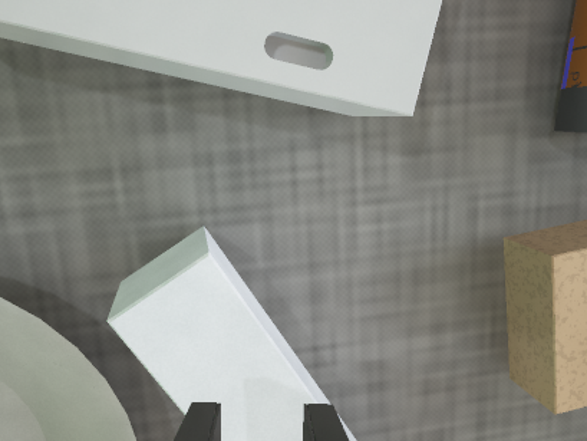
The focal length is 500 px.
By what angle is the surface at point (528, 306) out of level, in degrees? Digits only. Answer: 90
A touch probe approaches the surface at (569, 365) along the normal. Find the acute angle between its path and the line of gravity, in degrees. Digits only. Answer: 0
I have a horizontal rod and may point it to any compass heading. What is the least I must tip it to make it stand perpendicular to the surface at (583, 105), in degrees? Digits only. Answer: 9
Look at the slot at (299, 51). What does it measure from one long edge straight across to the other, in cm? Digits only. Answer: 0.7
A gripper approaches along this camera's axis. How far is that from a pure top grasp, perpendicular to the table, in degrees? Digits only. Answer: 17
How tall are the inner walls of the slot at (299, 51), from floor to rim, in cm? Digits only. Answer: 0.7
